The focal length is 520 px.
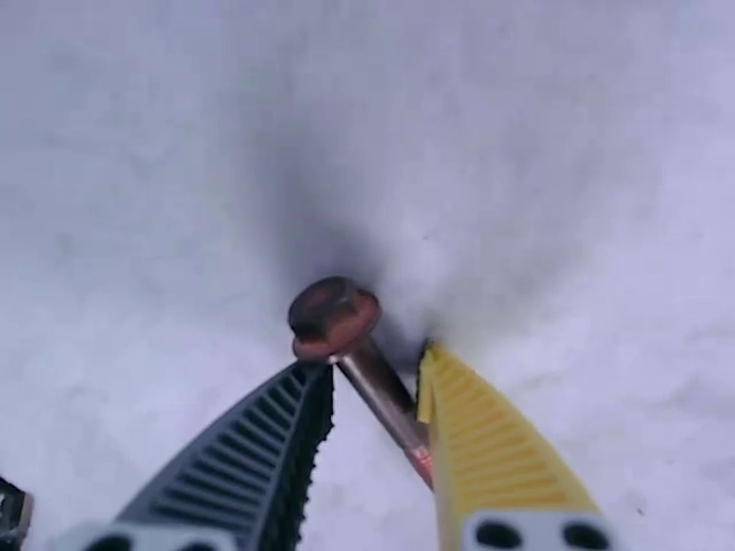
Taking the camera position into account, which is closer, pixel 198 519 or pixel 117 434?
pixel 198 519

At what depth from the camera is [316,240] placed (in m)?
0.11

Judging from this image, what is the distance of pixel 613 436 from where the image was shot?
0.12 metres

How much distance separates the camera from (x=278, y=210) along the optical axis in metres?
0.11

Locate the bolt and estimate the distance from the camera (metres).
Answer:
[333, 312], 0.104 metres

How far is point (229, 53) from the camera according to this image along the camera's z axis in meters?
0.10

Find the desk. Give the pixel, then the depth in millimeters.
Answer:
[161,161], 109 millimeters

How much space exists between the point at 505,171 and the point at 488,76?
0.02 m

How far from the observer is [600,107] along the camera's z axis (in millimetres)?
89

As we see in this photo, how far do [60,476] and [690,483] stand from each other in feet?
0.61

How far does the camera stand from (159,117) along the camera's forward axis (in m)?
0.10

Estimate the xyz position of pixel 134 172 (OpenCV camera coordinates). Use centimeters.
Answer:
(-5.0, -2.3, 11.2)

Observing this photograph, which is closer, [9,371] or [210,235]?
[210,235]

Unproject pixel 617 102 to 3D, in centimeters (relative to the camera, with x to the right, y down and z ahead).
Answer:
(4.2, -3.0, 8.8)

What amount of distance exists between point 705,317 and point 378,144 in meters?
0.07

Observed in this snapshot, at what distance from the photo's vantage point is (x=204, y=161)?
0.11 m

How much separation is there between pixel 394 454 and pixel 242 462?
58 millimetres

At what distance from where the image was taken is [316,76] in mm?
95

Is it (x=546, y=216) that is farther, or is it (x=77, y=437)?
(x=77, y=437)
